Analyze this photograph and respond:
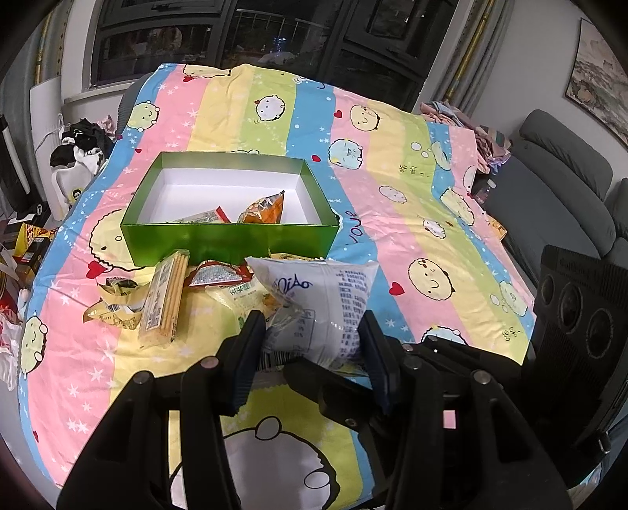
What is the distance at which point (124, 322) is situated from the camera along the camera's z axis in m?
0.190

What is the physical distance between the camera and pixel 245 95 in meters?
0.487

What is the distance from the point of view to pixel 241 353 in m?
0.083

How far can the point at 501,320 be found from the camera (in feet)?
1.207

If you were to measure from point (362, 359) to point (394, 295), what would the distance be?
255mm

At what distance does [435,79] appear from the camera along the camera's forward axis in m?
1.066

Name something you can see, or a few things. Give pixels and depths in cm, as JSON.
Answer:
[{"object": "white snack bag", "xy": [325, 298], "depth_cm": 10.1}, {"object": "green box", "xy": [232, 239], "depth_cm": 26.7}, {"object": "orange packet", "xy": [263, 208], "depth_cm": 30.5}, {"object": "long biscuit stick pack", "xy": [165, 298], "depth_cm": 19.6}, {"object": "striped cartoon bedsheet", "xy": [411, 177], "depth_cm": 68.2}]

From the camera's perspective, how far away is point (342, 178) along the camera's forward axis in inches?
22.31

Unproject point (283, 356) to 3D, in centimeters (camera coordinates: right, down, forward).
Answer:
(-1.4, 4.4, 9.9)

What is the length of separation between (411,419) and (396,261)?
1.197 feet

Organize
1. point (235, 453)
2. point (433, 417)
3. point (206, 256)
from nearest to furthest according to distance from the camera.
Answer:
point (433, 417), point (235, 453), point (206, 256)

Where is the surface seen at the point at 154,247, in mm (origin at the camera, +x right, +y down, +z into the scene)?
(-190, -10, 241)

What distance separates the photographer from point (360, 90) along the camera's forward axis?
120.3cm

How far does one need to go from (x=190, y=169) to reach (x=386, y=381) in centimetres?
43.4

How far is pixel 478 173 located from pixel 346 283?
0.951m

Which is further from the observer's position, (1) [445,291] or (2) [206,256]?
(1) [445,291]

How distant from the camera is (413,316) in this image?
0.319 meters

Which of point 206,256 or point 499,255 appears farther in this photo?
point 499,255
